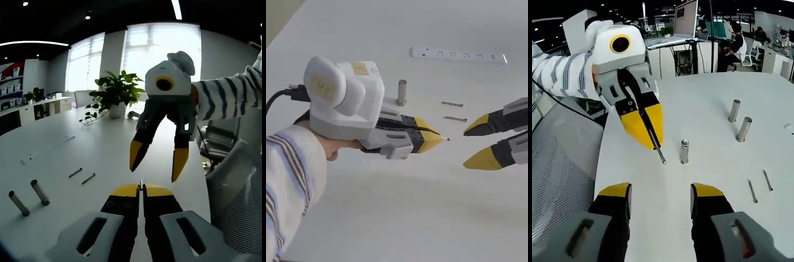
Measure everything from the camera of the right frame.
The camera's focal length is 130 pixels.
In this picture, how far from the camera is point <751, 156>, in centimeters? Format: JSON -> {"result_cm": 24.4}
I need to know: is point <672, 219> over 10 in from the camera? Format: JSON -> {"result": false}
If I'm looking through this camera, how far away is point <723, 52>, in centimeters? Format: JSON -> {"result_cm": 186.3}
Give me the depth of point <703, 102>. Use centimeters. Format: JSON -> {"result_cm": 41.1}
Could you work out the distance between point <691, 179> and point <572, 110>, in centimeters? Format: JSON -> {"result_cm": 35.7}
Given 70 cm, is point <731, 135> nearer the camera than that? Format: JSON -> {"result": true}
